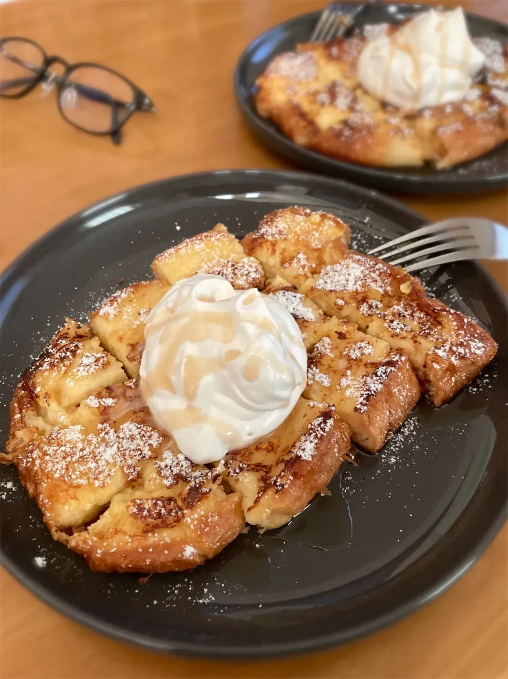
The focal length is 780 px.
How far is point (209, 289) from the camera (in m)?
0.308
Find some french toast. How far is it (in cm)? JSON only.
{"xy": [268, 476], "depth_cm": 29.8}
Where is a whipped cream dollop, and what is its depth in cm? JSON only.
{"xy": [220, 366], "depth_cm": 28.9}
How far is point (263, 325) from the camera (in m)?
0.294
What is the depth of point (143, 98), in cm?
49.7
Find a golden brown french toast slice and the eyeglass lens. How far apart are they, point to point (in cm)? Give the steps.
Golden brown french toast slice: at (121, 486), depth ≈ 29.9 cm
Eyeglass lens: at (96, 98), depth ≈ 50.9 cm
Offset in the image plane ≈ 22.1 cm
Depth offset = 50.9 − 29.9 = 21.0 cm
Total distance = √(offset in the image plane² + depth offset²) = √(22.1² + 21.0²) = 30.5 cm
